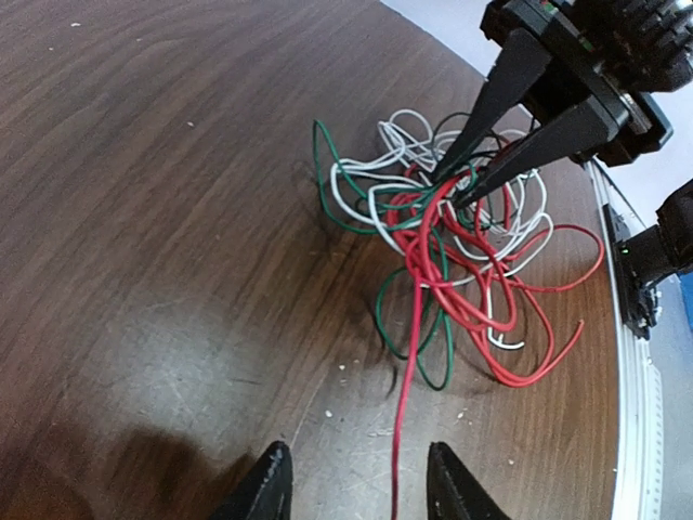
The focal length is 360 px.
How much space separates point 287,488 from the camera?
0.092 m

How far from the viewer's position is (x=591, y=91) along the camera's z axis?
0.376 ft

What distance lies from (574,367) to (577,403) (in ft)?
0.096

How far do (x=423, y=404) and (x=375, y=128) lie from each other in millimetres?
183

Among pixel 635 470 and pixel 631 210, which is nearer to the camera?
pixel 635 470

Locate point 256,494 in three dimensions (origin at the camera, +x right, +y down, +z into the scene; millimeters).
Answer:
(-21, 47, 65)

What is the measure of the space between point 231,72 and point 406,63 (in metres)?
0.190

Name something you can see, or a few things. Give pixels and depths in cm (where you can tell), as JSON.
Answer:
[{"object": "table", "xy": [164, 217], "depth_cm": 14.7}, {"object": "cables", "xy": [433, 232]}]

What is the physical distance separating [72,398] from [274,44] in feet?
0.853

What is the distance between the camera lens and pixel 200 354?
0.132m

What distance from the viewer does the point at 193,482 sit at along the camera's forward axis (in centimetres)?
11.0

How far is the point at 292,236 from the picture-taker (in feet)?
0.576

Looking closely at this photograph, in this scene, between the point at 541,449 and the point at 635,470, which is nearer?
the point at 541,449

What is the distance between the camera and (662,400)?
316 millimetres

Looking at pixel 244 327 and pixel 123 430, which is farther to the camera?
pixel 244 327

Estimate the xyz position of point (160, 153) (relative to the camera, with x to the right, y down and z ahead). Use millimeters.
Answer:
(-97, -59, 158)

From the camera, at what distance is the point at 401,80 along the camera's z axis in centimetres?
29.5

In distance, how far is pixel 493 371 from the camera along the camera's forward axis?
0.627 ft
